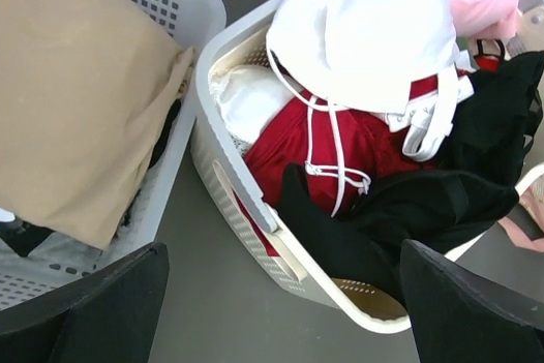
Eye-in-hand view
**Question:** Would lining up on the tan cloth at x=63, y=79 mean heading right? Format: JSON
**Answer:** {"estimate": false}

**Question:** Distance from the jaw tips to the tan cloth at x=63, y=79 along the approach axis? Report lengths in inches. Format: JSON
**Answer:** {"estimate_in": 8.4}

